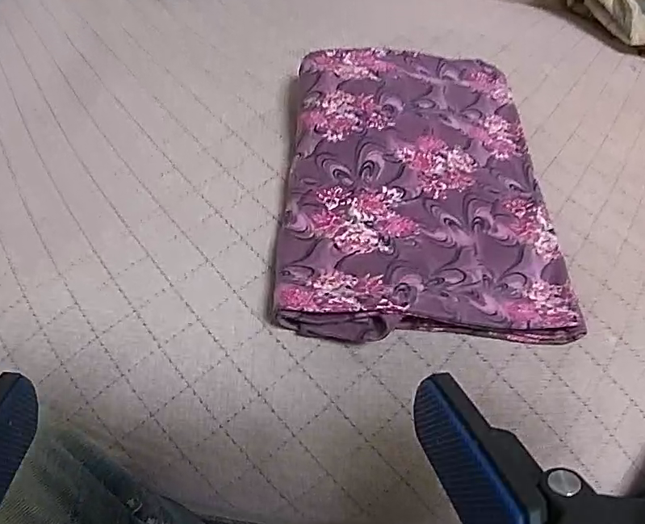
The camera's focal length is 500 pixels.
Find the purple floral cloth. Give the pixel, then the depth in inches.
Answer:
column 420, row 200, 15.0 inches
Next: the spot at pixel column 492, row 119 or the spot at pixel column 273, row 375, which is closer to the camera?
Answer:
spot at pixel column 273, row 375
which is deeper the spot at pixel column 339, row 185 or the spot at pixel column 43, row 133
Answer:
spot at pixel column 43, row 133
